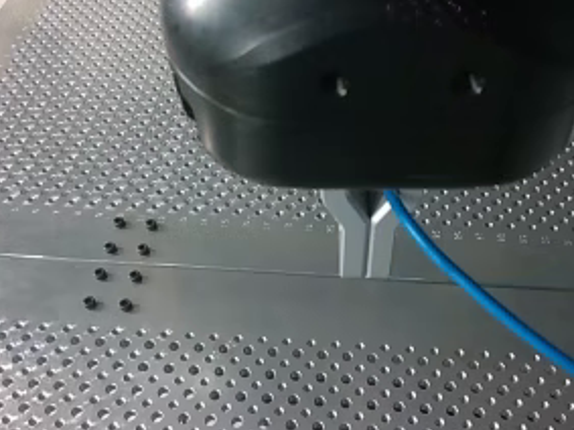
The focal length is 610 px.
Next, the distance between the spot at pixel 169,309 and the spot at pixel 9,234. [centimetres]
17.9 centimetres
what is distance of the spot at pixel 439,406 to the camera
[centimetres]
45.6 centimetres
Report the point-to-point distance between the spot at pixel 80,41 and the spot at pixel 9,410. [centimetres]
48.8 centimetres
